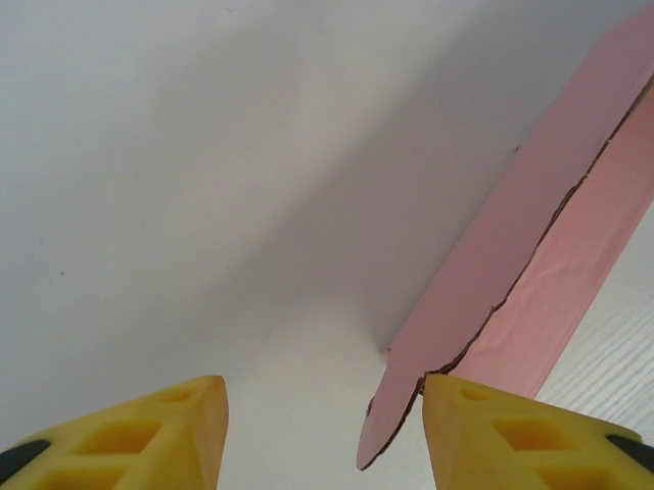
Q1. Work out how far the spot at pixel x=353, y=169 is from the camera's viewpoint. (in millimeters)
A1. Depth: 256 millimeters.

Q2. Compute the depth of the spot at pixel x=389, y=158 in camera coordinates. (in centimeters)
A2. I'd say 25.4 centimeters.

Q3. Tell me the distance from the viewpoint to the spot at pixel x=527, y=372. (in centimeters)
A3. 22.0 centimeters.

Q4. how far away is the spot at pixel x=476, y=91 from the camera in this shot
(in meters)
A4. Approximately 0.254 meters.

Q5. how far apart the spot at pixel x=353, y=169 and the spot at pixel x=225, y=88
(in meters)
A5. Roughly 0.110 meters in a straight line.

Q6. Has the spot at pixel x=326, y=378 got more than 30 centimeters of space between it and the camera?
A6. no

